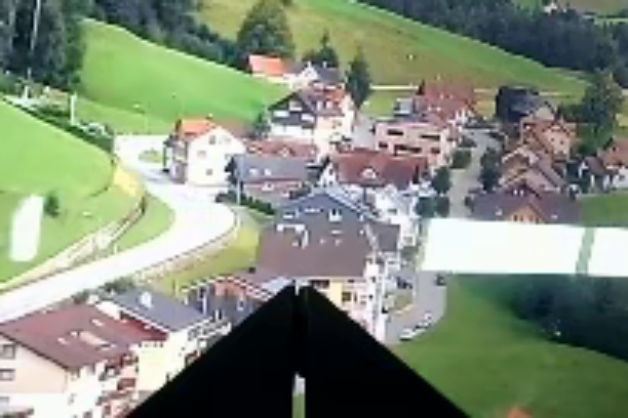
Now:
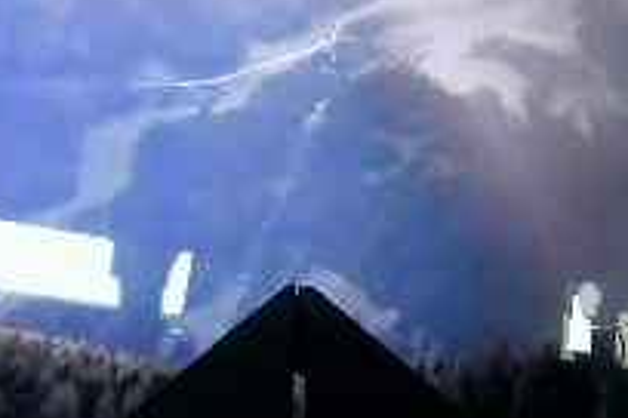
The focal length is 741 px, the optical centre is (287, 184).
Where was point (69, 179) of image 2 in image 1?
out of view
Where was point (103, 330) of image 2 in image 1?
out of view
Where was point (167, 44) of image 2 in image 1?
out of view
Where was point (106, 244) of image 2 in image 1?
out of view
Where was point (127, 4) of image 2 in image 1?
out of view
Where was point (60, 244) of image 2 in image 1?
out of view
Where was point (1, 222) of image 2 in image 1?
out of view
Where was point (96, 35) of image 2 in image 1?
out of view
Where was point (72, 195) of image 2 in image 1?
out of view
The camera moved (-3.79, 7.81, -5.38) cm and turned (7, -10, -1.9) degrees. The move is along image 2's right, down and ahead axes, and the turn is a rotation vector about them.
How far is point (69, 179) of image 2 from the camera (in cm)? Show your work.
Same point in image 1: out of view, so can't triangulate
Estimated depth ≈ 46.1 cm
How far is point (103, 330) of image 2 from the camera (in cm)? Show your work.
Same point in image 1: out of view, so can't triangulate
Estimated depth ≈ 46.6 cm
